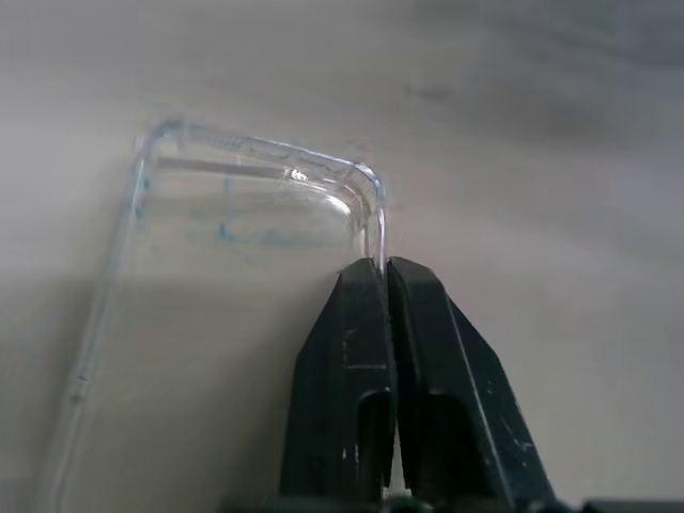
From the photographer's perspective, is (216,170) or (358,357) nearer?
(358,357)

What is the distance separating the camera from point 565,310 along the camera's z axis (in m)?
0.10

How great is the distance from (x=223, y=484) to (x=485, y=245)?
0.08 metres

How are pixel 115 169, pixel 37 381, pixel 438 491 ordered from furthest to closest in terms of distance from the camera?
pixel 115 169 > pixel 37 381 > pixel 438 491

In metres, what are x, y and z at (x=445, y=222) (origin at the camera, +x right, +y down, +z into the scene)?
(0.027, -0.009, 0.111)

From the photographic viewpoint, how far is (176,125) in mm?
115

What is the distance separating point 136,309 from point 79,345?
0.50 inches

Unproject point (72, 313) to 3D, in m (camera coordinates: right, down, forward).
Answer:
(-0.057, 0.012, 0.089)

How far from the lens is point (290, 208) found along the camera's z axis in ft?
0.38

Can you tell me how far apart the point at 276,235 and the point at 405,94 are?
65mm

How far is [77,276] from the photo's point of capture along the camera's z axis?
3.65 inches

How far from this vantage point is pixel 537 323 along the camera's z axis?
0.10 metres

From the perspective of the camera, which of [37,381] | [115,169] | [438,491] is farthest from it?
[115,169]

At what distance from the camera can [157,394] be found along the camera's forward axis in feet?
0.28

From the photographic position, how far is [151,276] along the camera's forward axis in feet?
0.32

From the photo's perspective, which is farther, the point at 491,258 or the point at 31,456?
the point at 491,258

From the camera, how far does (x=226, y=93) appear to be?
122 millimetres

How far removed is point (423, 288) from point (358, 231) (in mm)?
39

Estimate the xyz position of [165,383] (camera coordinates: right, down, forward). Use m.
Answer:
(-0.036, 0.026, 0.086)

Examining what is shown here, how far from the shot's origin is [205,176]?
0.11 m

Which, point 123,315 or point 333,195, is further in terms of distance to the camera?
point 333,195

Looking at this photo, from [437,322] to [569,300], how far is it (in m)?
0.06
